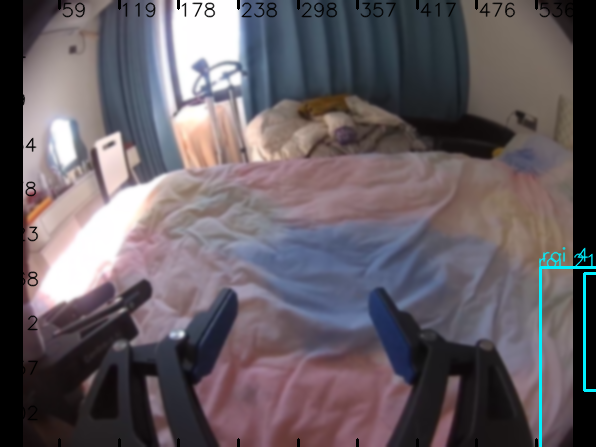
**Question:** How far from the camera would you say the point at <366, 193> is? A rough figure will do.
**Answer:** 43 cm

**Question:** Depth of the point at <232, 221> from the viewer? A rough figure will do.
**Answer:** 42 cm

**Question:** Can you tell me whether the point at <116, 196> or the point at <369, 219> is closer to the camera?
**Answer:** the point at <369, 219>

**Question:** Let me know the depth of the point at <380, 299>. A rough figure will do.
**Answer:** 10 cm

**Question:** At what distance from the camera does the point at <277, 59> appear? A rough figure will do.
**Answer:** 115 cm

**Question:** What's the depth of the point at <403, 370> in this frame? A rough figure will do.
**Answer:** 6 cm

